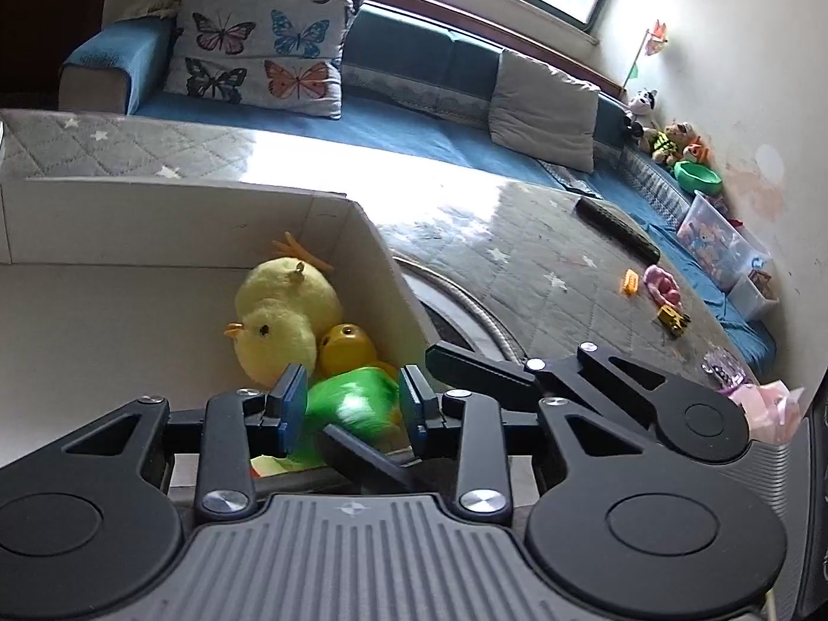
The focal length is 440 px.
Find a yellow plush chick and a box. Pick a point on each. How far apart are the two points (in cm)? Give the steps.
Yellow plush chick: pixel (273, 336), depth: about 22.7 cm
Box: pixel (41, 304), depth: about 23.0 cm
Offset in the image plane: about 15.8 cm
Depth offset = 23.0 - 22.7 = 0.3 cm
Straight-line distance = sqrt(offset in the image plane^2 + depth offset^2) = sqrt(15.8^2 + 0.3^2) = 15.8 cm
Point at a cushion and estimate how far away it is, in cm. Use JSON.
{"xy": [541, 113], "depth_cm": 179.8}
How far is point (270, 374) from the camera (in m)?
0.228
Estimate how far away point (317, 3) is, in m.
1.324
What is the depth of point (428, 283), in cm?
37.9
